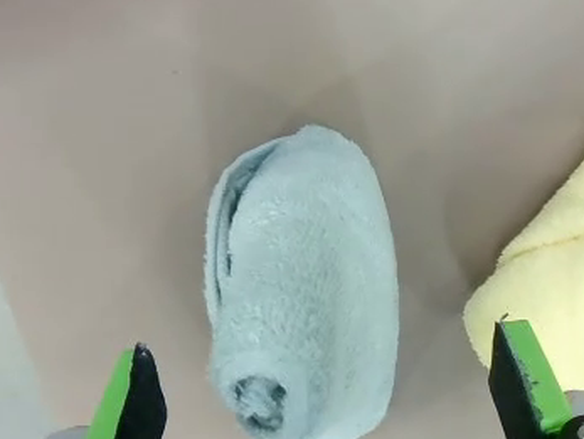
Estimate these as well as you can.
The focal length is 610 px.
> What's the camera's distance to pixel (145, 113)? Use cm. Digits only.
30.8
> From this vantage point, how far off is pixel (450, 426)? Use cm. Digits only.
36.8
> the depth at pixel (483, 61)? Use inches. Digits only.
11.2
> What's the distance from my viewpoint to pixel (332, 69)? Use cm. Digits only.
29.3
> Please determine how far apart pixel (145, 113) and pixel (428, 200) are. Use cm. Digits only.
15.5
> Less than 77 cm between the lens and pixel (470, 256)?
yes
